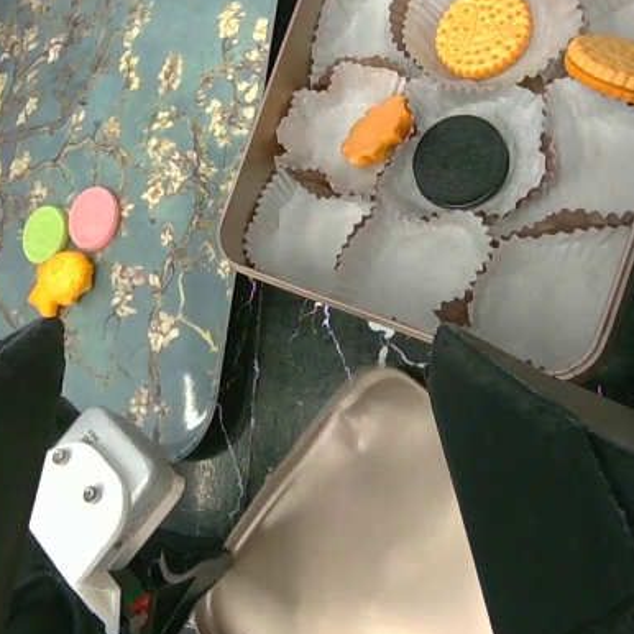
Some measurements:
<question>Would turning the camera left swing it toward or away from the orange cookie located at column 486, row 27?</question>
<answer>Away from</answer>
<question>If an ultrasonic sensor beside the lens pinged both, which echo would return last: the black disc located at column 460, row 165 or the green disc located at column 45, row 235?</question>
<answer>The green disc</answer>
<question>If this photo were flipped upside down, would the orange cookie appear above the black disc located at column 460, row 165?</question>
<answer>No</answer>
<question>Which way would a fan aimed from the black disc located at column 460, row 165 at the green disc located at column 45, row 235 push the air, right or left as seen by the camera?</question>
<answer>Left</answer>
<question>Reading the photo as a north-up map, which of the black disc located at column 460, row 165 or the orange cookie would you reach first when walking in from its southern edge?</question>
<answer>The black disc</answer>
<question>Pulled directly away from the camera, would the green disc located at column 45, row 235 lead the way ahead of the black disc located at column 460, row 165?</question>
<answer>Yes</answer>
